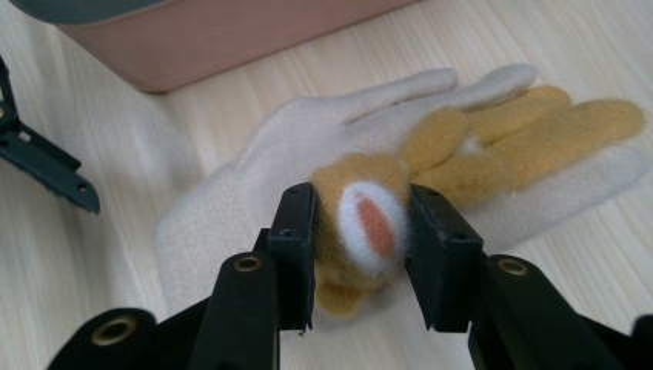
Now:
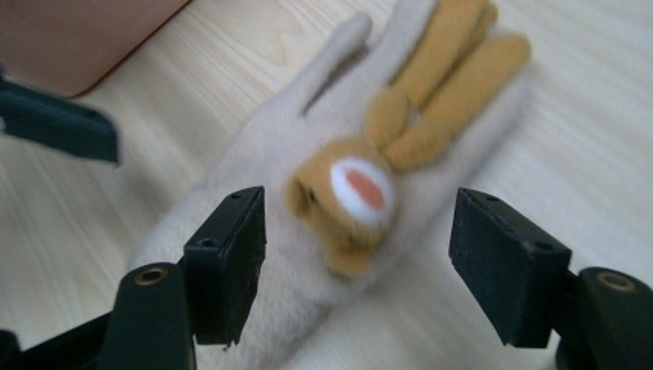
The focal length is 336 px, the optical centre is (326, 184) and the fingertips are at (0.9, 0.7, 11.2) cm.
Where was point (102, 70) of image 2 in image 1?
[189, 78]
